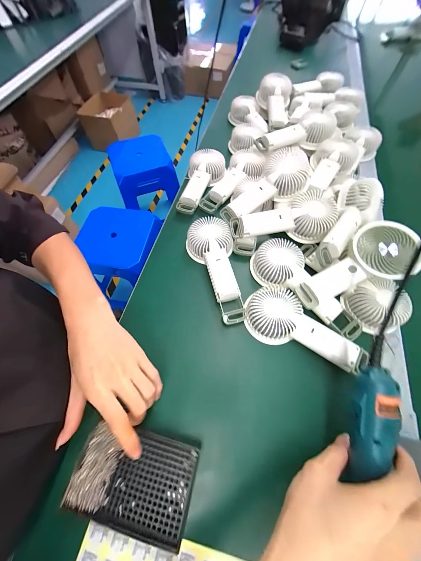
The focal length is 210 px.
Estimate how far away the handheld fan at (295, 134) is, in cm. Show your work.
Edge pixels: (263, 152), (334, 116)
Physical span ≈ 17.5 cm
Span in the image = √((334 − 263)² + (152 − 116)²) = 80 px
Depth = focal length × physical span / span in the image = 210 × 17.5 / 80 = 45.9 cm
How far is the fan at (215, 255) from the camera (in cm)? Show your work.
Edge pixels: (206, 216), (225, 324)
Physical span ≈ 19.3 cm
Span in the image = √((225 − 206)² + (324 − 216)²) = 110 px
Depth = focal length × physical span / span in the image = 210 × 19.3 / 110 = 36.8 cm
